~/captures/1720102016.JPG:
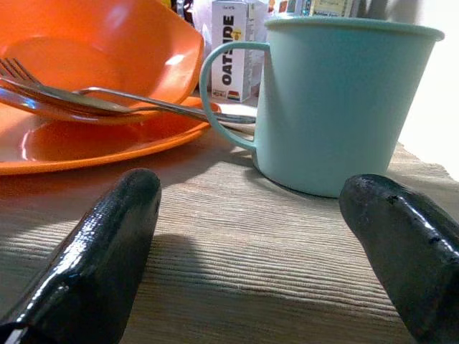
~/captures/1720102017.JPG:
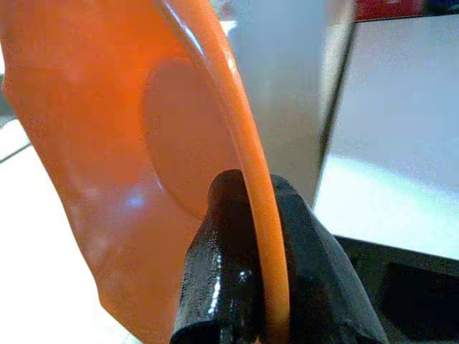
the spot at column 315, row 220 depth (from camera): 6.7 cm
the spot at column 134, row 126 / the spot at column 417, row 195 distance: 20.7 cm
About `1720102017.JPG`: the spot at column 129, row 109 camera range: 16.3 cm
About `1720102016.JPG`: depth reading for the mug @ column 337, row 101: 13.3 cm
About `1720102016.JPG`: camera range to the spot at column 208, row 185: 14.9 cm
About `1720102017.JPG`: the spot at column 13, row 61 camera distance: 16.3 cm
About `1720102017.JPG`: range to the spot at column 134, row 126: 16.8 cm
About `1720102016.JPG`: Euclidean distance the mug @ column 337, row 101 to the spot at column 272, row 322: 9.7 cm
